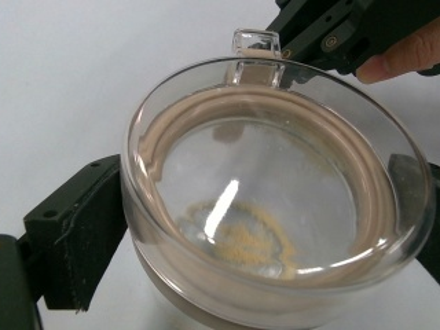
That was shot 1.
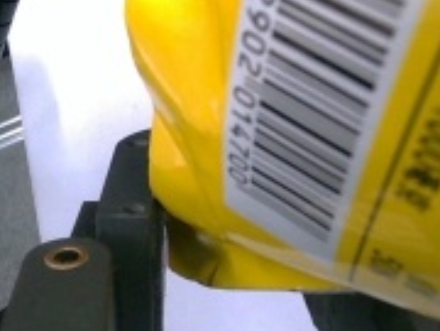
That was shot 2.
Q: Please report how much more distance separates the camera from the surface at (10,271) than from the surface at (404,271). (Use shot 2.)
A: 0.95m.
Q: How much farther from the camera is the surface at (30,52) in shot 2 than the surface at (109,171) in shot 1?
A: 0.23m.
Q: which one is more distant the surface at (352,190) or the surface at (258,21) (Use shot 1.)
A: The surface at (258,21).
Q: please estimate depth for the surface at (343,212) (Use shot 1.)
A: 0.09m.
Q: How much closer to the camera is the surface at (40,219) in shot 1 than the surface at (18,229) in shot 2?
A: 0.98m.
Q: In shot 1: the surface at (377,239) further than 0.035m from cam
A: Yes.
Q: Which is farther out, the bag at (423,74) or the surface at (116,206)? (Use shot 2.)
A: The surface at (116,206).
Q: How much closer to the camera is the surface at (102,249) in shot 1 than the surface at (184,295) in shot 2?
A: 0.13m.
